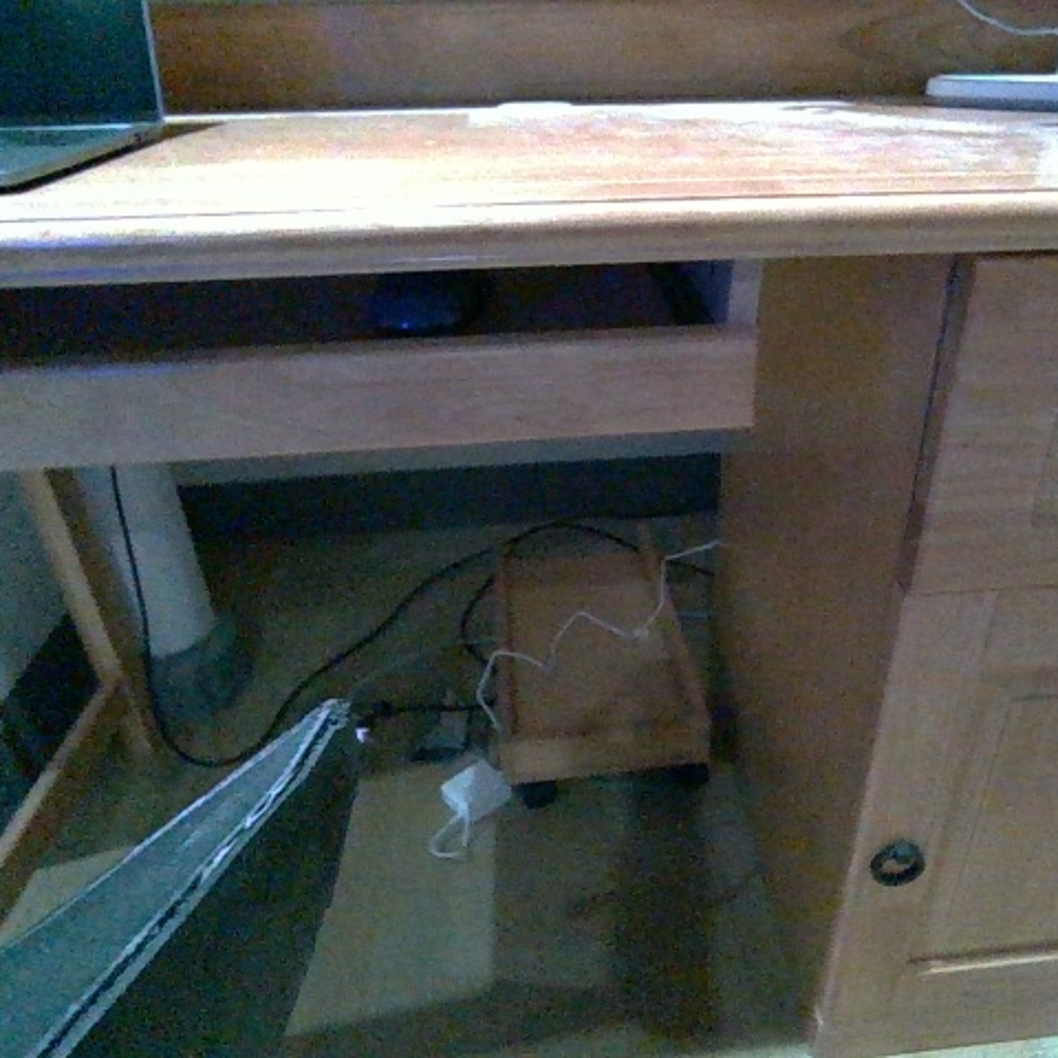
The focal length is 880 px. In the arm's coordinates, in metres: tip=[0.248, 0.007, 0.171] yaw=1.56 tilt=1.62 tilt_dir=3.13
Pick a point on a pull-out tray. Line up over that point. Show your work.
Pull-out tray: at (347, 397)
Going straight down, the gripper lands at: (704, 751)
Offset right in the image ≈ -0.145 m
Offset up in the image ≈ 0.309 m
Image right, in the arm's axes = (cos(yaw), sin(yaw)) = (cos(1.56), sin(1.56)) = (0.011, 1.000)
Image up, in the arm's axes = (-sin(yaw), cos(yaw)) = (-1.000, 0.011)
Move = offset right × image right + offset up × image up = -0.145 × (0.011, 1.000) + 0.309 × (-1.000, 0.011) = (-0.311, -0.142) m
New position = tip + move = (0.248, 0.007) + (-0.311, -0.142) = (-0.063, -0.135) m
Length of the move = √((-0.311)² + (-0.142)²) = 0.342 m
Already lined up (within 0.02 m)? 0.342 ≥ 0.02, so no
